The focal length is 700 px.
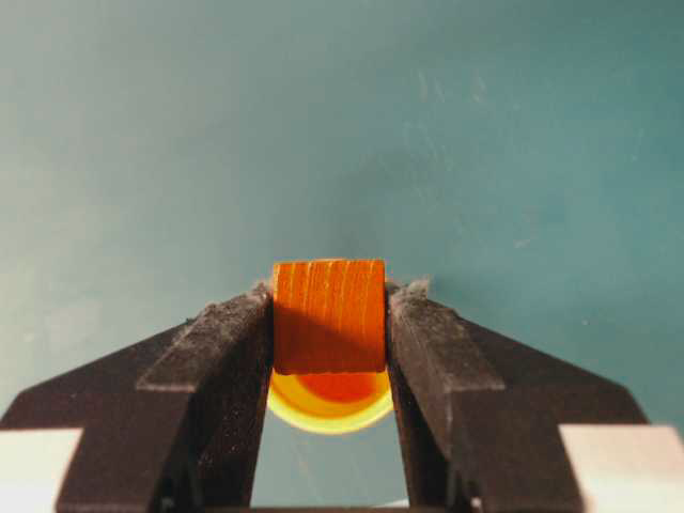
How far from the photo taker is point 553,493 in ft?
0.252

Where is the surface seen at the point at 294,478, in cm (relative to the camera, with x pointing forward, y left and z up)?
(27.8, 1.7, -8.5)

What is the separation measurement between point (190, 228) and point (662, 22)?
0.215 metres

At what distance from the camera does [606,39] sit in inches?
11.42

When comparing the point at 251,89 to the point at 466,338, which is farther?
the point at 251,89

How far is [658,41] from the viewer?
0.289 m

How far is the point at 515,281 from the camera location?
28.3cm

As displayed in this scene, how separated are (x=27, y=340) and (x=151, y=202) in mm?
77

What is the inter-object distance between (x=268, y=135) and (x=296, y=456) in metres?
0.133

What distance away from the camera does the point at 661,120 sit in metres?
0.286

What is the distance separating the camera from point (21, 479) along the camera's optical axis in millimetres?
78

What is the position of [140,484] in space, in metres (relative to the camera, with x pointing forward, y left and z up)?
(0.078, 0.022, -0.024)

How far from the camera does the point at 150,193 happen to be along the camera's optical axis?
29.3 centimetres

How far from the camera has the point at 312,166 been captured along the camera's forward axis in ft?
0.955

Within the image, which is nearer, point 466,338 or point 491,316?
point 466,338

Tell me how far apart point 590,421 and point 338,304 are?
6.7 centimetres

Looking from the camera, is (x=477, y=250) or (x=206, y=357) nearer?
(x=206, y=357)

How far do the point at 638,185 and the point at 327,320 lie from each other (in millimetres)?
196

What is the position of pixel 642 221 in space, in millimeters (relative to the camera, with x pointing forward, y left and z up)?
(283, -124, 18)

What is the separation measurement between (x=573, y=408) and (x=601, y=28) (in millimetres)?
250

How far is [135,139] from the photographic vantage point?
0.295m
